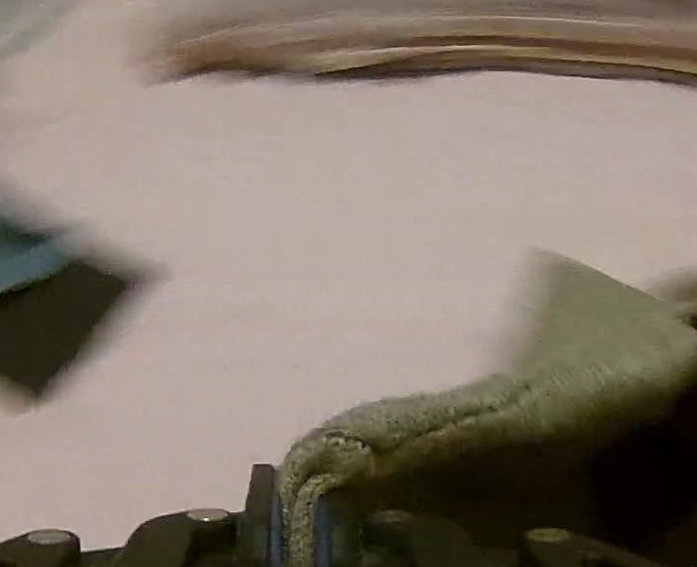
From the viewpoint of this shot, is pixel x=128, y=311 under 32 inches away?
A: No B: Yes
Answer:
B
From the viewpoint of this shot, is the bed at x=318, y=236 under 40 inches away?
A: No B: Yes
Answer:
B
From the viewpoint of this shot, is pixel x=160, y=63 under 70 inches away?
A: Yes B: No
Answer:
A
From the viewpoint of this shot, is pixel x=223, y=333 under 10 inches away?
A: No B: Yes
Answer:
A
